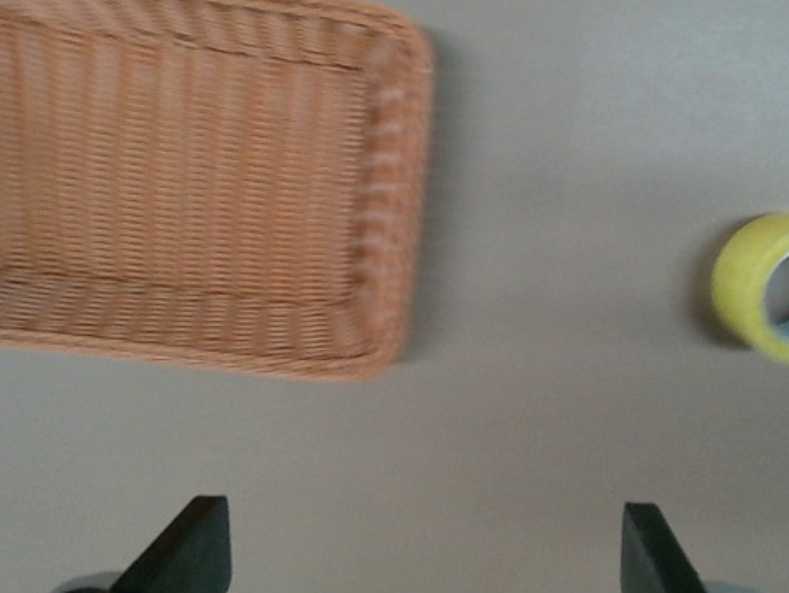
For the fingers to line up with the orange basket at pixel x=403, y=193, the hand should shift 0.032 meters left.
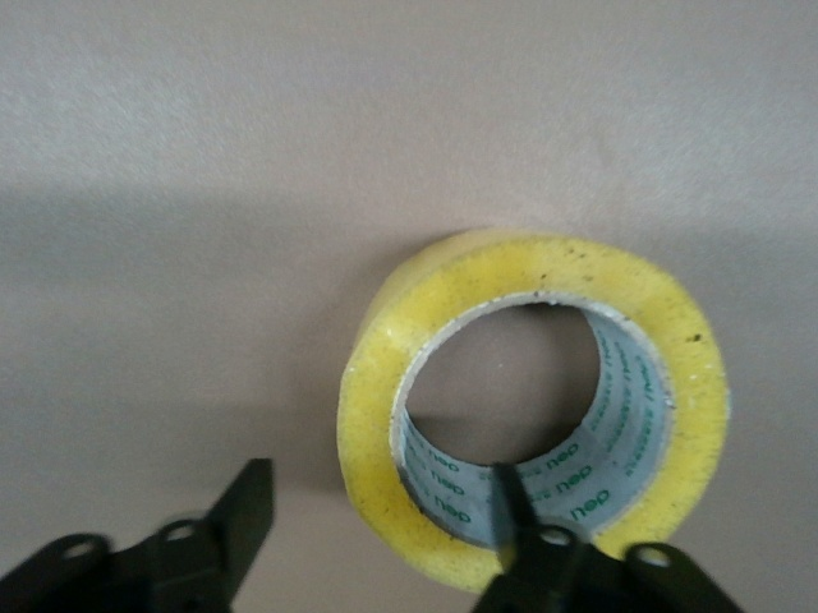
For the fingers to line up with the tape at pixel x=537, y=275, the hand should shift 0.042 meters right.
